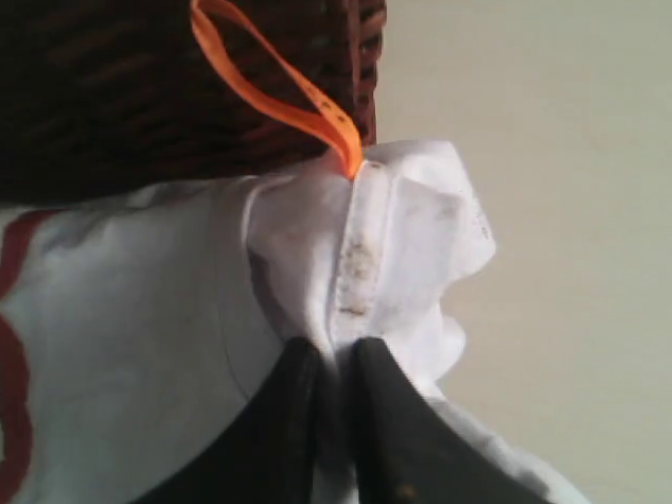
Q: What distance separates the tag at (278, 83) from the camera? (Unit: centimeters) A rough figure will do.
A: Maybe 17 cm.
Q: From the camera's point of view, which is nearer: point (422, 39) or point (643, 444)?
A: Point (643, 444) is closer to the camera.
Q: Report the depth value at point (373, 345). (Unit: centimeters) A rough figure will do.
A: The depth is 11 cm.
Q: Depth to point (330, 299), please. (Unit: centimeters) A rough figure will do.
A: Close to 11 cm.
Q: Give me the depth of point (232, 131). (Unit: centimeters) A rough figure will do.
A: Roughly 21 cm.
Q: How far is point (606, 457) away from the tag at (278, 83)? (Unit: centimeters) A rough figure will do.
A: Looks like 20 cm.
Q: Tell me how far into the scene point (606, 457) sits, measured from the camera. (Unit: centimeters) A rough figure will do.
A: Roughly 22 cm.
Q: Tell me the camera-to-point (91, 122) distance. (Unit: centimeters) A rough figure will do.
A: Roughly 20 cm.
